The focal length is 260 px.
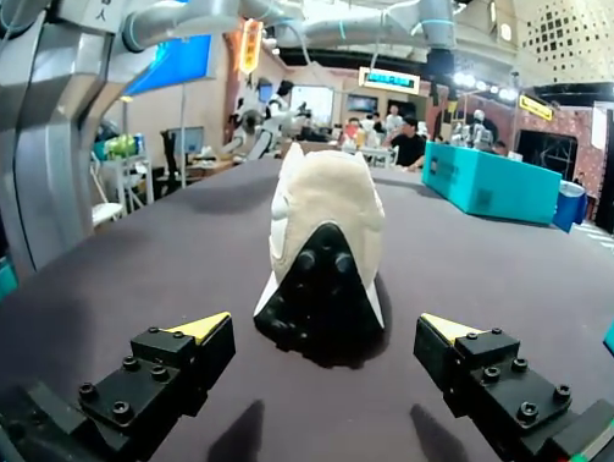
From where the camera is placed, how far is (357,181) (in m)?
0.136

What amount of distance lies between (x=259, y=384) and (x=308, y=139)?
3065 mm

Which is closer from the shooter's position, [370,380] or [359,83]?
[370,380]

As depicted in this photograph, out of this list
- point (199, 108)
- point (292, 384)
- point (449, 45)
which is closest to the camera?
point (292, 384)

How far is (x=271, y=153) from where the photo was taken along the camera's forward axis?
11.796 feet

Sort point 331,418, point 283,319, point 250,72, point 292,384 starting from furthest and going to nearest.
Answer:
1. point 250,72
2. point 283,319
3. point 292,384
4. point 331,418

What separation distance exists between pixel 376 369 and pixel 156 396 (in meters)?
0.134

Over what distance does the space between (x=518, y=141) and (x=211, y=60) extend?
6.299m

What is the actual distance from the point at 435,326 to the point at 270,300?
0.108 m

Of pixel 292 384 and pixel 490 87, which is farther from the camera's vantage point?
pixel 490 87

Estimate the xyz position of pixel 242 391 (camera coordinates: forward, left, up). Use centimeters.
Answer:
(12.5, 3.9, -9.3)

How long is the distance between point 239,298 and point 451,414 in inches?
7.08

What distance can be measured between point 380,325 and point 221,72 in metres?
5.486

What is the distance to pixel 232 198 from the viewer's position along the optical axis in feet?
1.593

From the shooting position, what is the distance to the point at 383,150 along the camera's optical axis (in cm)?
260.7

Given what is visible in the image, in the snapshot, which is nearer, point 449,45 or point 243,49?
point 449,45

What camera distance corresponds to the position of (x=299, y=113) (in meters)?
2.905

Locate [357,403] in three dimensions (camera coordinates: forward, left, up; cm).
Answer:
(12.0, -2.6, -9.8)

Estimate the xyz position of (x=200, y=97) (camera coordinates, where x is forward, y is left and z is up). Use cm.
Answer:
(381.9, 191.0, 232.0)

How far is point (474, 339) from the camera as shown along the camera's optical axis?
0.064 metres

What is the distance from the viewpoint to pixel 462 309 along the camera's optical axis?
7.73 inches

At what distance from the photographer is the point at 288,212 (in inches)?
5.69

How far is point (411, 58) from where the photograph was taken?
5.223 meters
